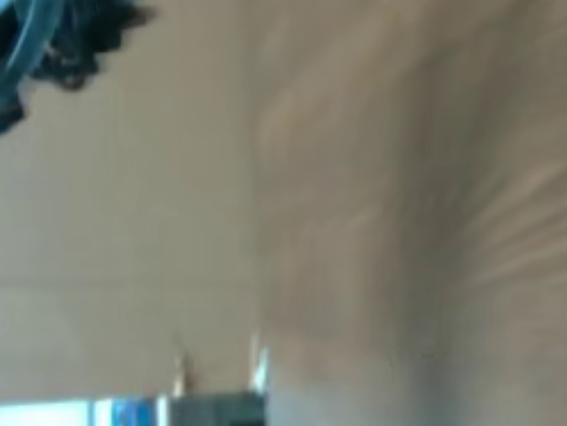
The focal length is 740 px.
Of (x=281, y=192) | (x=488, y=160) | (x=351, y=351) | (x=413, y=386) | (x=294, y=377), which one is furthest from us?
(x=281, y=192)

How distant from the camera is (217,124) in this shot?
40.83 inches

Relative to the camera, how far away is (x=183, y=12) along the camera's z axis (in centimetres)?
103.7

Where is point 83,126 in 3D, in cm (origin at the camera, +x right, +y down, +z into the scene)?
(-25.3, -11.2, 98.6)

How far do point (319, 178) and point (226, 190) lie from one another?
321mm

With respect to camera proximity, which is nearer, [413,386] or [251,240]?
[413,386]

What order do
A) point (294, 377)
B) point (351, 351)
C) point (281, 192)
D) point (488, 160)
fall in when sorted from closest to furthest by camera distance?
1. point (488, 160)
2. point (351, 351)
3. point (294, 377)
4. point (281, 192)

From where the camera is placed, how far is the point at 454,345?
0.452 m

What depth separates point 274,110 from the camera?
0.912m

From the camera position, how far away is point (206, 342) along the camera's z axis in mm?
1003

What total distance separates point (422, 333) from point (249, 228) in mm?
557

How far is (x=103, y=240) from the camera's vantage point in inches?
38.56

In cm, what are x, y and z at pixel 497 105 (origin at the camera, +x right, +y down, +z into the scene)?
(12.0, -6.0, 40.0)

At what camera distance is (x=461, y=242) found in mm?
441

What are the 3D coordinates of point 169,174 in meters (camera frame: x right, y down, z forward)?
(-0.147, -0.052, 1.011)

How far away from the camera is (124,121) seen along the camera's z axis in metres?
1.001

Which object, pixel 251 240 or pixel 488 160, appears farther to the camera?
pixel 251 240

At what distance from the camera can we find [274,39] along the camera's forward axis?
0.912m

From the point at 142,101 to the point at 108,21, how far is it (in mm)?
776

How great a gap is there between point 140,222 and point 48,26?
760 millimetres

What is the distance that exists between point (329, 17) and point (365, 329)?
0.295 meters

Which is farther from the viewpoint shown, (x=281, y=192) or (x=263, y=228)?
(x=263, y=228)

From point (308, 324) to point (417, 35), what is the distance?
1.190ft
